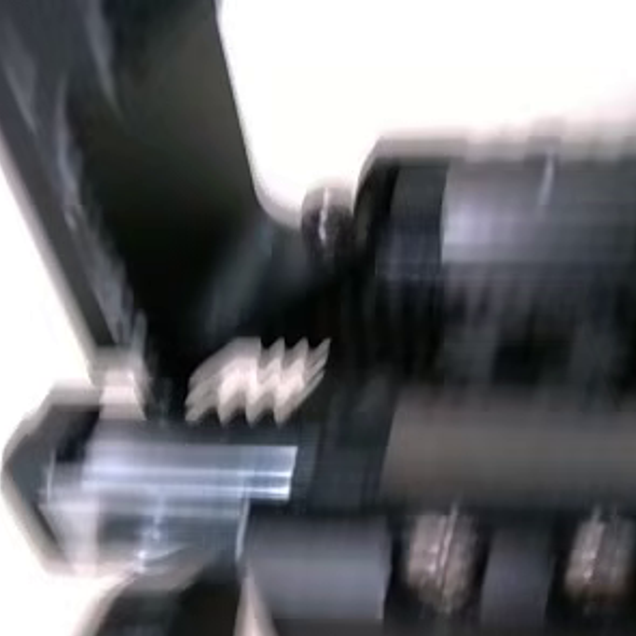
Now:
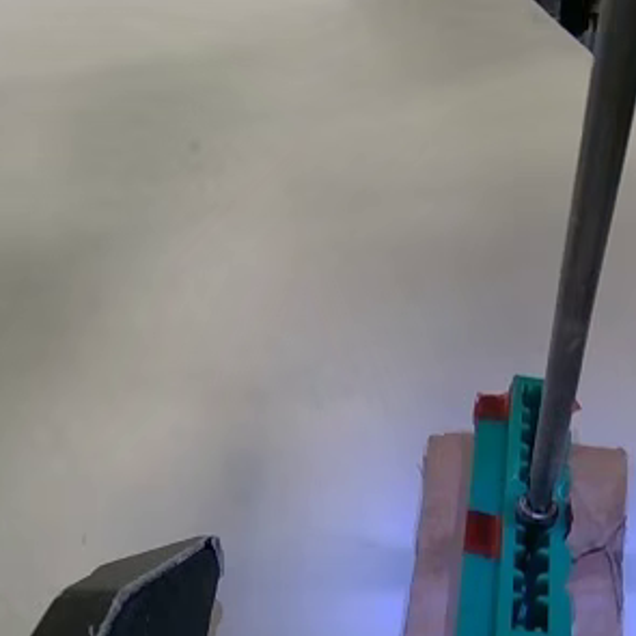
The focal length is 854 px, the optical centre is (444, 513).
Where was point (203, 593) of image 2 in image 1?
on the gripper
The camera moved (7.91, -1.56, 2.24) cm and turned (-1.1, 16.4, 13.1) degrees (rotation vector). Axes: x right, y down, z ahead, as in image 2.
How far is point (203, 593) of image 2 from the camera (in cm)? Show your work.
In image 1: it moves with the camera, so can't triangulate
Depth ≈ 9.3 cm
